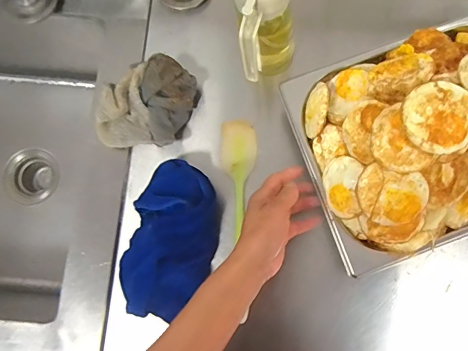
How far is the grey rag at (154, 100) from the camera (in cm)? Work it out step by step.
Opposite edges: (94, 98), (200, 98)
Real size ≈ 14.2 cm
Apparent size = 200 − 94 = 106 px
Focal length ≈ 390 px
Depth = focal length × real size ÷ apparent size = 390 × 14.2 ÷ 106 = 52.2 cm
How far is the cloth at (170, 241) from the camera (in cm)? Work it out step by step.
Opposite edges: (180, 158), (143, 317)
Real size ≈ 20.5 cm
Apparent size = √((180 − 143)² + (317 − 158)²) = 163 px
Depth = focal length × real size ÷ apparent size = 390 × 20.5 ÷ 163 = 49.0 cm
